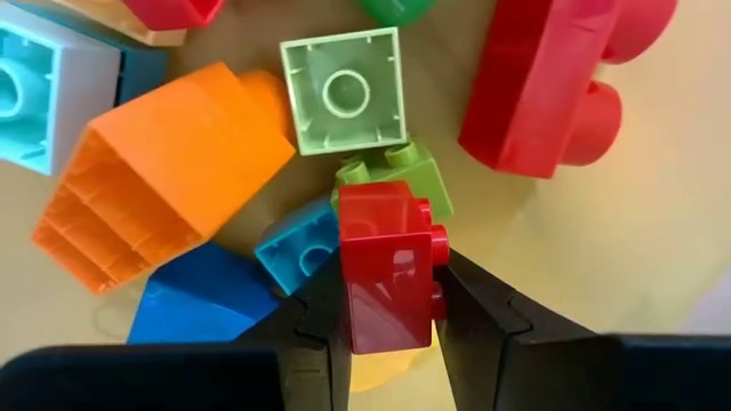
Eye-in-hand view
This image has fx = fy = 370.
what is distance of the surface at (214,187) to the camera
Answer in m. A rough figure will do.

0.08m.

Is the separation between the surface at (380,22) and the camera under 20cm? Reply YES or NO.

YES.

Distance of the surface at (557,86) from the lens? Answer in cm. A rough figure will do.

9cm.

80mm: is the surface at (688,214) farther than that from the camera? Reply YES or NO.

YES.

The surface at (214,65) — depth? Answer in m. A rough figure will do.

0.09m.

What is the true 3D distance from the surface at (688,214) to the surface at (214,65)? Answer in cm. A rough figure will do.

17cm.

